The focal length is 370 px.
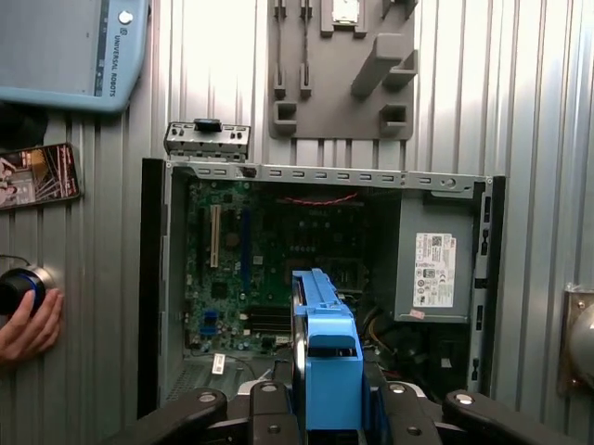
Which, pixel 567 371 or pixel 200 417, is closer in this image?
pixel 200 417

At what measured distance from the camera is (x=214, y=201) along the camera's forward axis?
0.51 meters

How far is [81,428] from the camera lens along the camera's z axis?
0.54 meters

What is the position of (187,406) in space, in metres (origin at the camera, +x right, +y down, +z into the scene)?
(-0.030, 0.049, 0.100)

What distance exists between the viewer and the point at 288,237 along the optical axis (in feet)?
1.68

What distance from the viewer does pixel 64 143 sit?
0.50 metres

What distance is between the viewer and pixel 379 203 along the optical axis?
46.3 cm

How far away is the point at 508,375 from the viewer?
551 millimetres

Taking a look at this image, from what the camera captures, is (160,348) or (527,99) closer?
(160,348)

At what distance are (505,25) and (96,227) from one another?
0.66 m

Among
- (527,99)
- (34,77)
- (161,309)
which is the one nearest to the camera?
(161,309)

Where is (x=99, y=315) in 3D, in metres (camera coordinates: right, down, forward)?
(-0.286, 0.128, 0.528)

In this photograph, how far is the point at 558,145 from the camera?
1.760 ft

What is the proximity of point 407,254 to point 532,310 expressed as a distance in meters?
0.31

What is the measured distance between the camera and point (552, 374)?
0.55 metres

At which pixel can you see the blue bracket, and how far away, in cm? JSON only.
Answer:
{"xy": [329, 356], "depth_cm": 13.6}

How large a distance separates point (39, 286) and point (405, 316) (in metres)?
0.48

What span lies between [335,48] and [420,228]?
296 mm
